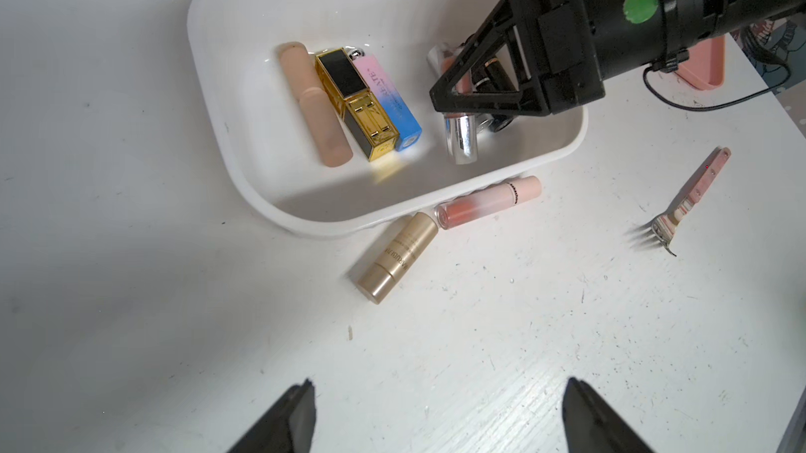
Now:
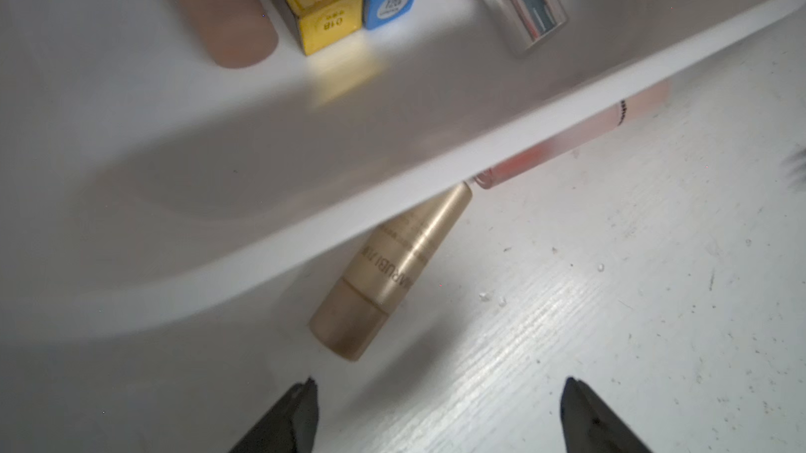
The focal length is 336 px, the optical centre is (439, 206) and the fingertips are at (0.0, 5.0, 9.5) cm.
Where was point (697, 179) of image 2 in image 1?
[569, 237]
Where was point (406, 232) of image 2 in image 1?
[407, 242]
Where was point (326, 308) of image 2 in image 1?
[366, 275]
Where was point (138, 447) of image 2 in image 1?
[266, 339]
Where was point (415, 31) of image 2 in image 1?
[417, 152]
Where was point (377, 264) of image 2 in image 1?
[392, 255]
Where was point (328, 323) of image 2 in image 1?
[368, 280]
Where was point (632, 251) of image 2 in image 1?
[530, 273]
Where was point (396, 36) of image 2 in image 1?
[409, 154]
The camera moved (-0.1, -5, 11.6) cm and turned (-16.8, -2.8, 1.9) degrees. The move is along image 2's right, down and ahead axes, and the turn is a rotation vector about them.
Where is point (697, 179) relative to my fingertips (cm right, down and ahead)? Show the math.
Same point in image 1: (569, 237)
Lens distortion: small
Corrected for the turn = (569, 237) rotated by (16.8, 2.8, -1.9) degrees = (590, 132)
Disparity in x = 590 - 697 = -107 px
Pixels from centre = 590 - 439 = 151 px
Depth = (focal length * move right - pixels from centre * move ahead) / disparity = (336 * (-0.1) - 151 * 11.6) / (-107) = (-33.6 - 1751.6) / (-107) = -1785.2 / (-107) = 16.7 cm
Right of the camera = (x - centre x) * depth / focal length = (697 - 439) * 16.7 / 336 = 12.8 cm
Down from the camera = (y - centre y) * depth / focal length = (179 - 206) * 16.7 / 336 = -1.3 cm
Offset = (right, down, depth) - fingertips = (12.8, -1.3, 16.7) - (0.0, 5.0, 9.5) = (12.8, -6.3, 7.2) cm
Between the fingers? no
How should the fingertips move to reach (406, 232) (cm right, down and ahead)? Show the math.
Same point in image 1: (407, 242)
Lens distortion: small
Corrected for the turn = (407, 242) rotated by (16.8, 2.8, -1.9) degrees = (423, 143)
Disparity in y = 143 - 232 = -89 px
Pixels from centre = 143 - 206 = -63 px
Depth = (focal length * move down - pixels from centre * move ahead) / disparity = (336 * (-5) - (-63) * 11.6) / (-89) = (-1680 - (-730.8)) / (-89) = -949.2 / (-89) = 10.7 cm
Right of the camera = (x - centre x) * depth / focal length = (406 - 439) * 10.7 / 336 = -1.1 cm
Down from the camera = (y - centre y) * depth / focal length = (232 - 206) * 10.7 / 336 = 0.8 cm
Offset = (right, down, depth) - fingertips = (-1.1, 0.8, 10.7) - (0.0, 5.0, 9.5) = (-1.1, -4.2, 1.2) cm
Between the fingers? no
